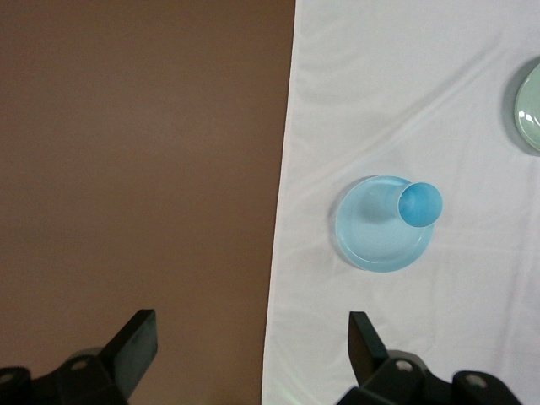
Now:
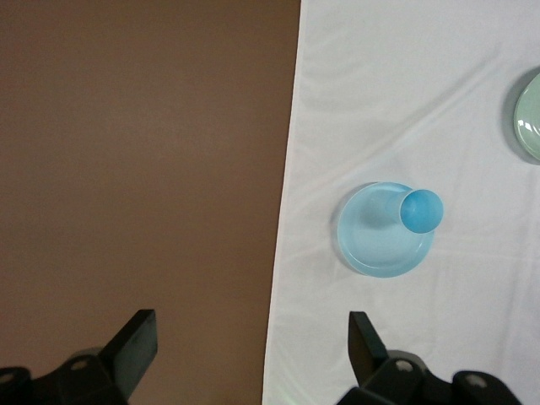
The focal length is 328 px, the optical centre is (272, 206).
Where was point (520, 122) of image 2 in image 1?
[520, 114]
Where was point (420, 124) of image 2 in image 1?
[419, 116]
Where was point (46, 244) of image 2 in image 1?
[43, 241]
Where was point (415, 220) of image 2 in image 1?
[414, 214]
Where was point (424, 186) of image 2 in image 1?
[423, 180]
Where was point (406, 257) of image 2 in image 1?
[405, 252]
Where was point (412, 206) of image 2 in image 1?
[410, 199]
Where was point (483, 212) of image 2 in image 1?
[484, 205]
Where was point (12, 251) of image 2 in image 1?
[8, 249]
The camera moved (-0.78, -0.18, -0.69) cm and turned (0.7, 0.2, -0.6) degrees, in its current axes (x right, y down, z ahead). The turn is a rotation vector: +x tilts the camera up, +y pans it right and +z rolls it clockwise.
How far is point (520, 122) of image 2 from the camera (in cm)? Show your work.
Same point in image 1: (520, 114)
Lens distortion: small
Corrected for the turn = (520, 114) rotated by (-0.7, -0.2, 0.6) degrees = (518, 121)
Parallax in x = 518 - 520 = -2 px, too small to triangulate
Estimated depth ~ 59.8 cm
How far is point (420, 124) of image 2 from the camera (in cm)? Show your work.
Same point in image 1: (419, 116)
Lens distortion: small
Corrected for the turn = (419, 116) rotated by (-0.7, -0.2, 0.6) degrees = (418, 122)
Parallax in x = 418 - 420 = -2 px, too small to triangulate
Estimated depth ~ 60.7 cm
